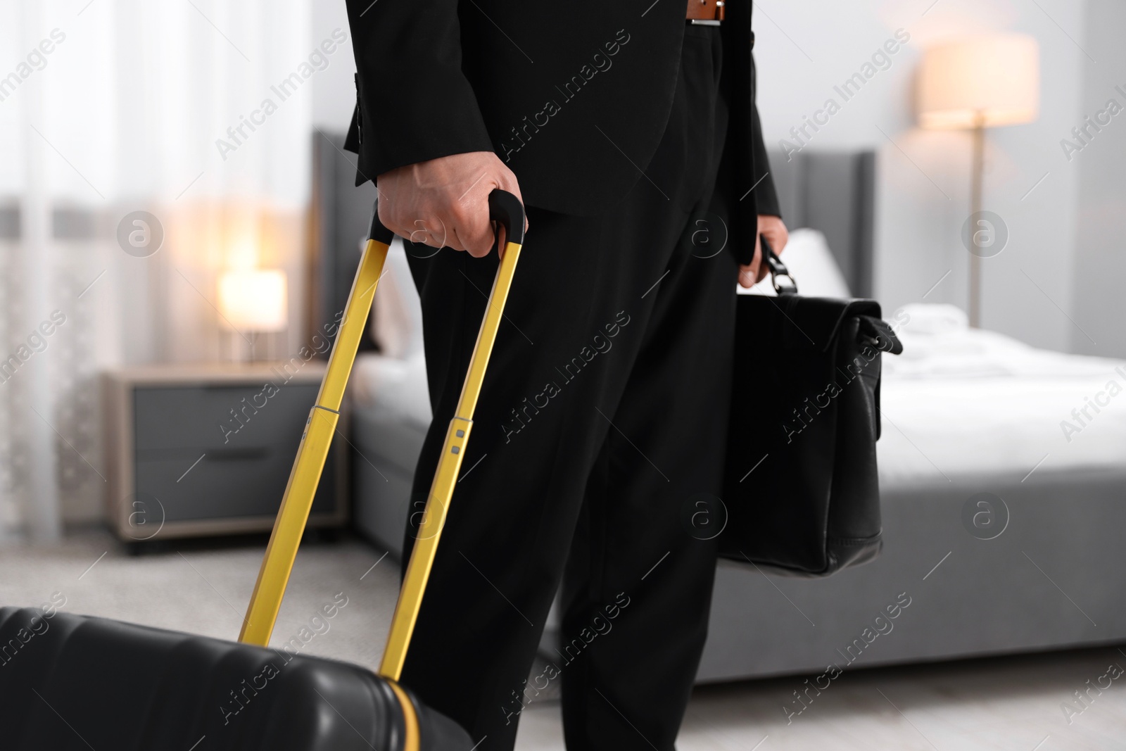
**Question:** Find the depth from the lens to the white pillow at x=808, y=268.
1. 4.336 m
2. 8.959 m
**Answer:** 1. 4.336 m

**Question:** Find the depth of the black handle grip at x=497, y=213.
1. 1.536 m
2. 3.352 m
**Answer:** 1. 1.536 m

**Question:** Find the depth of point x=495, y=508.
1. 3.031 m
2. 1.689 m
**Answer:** 2. 1.689 m

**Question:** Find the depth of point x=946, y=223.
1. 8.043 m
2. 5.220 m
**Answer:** 2. 5.220 m

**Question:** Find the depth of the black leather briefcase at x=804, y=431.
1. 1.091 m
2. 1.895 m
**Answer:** 2. 1.895 m

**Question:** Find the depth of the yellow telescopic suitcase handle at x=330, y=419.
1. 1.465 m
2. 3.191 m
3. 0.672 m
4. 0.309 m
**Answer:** 1. 1.465 m

